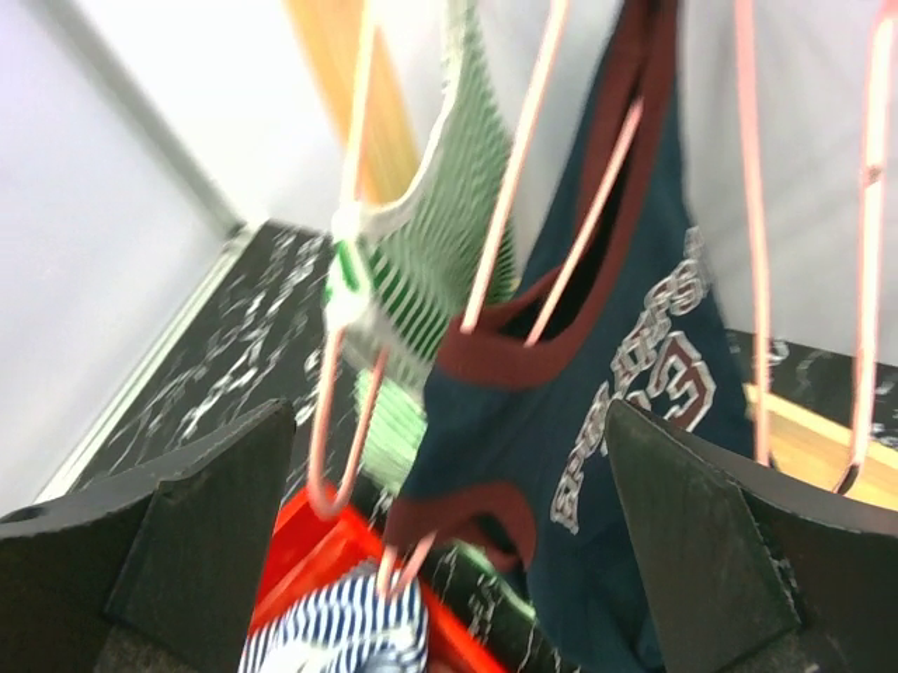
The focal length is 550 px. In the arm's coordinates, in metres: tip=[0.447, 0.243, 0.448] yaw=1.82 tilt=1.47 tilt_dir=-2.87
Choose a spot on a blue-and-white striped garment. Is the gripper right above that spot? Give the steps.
Blue-and-white striped garment: pixel (341, 630)
Where the gripper would land: (528, 580)
Error right in the picture ≈ -0.155 m
Error up in the picture ≈ -0.013 m
Picture right, in the arm's axes = (cos(yaw), sin(yaw)) = (cos(1.82), sin(1.82)) = (-0.247, 0.969)
Picture up, in the arm's axes = (-sin(yaw), cos(yaw)) = (-0.969, -0.247)
Move = error right × picture right + error up × picture up = -0.155 × (-0.247, 0.969) + (-0.013) × (-0.969, -0.247) = (0.051, -0.147) m
New position = tip + move = (0.447, 0.243) + (0.051, -0.147) = (0.498, 0.096) m
Distance to move = √(0.051² + (-0.147)²) = 0.156 m
Lined up (within 0.02 m)? 0.156 ≥ 0.02, so no
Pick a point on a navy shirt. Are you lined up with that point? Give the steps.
Navy shirt: pixel (512, 447)
Where the gripper would land: (528, 580)
Error right in the picture ≈ 0.009 m (measured parallel to the ground, though from here the point appears left of the landing spot)
Error up in the picture ≈ 0.027 m
Picture right, in the arm's axes = (cos(yaw), sin(yaw)) = (cos(1.82), sin(1.82)) = (-0.247, 0.969)
Picture up, in the arm's axes = (-sin(yaw), cos(yaw)) = (-0.969, -0.247)
Move = error right × picture right + error up × picture up = 0.009 × (-0.247, 0.969) + 0.027 × (-0.969, -0.247) = (-0.028, 0.002) m
New position = tip + move = (0.447, 0.243) + (-0.028, 0.002) = (0.419, 0.245) m
Distance to move = √((-0.028)² + 0.002²) = 0.028 m
Lined up (within 0.02 m)? 0.028 ≥ 0.02, so no
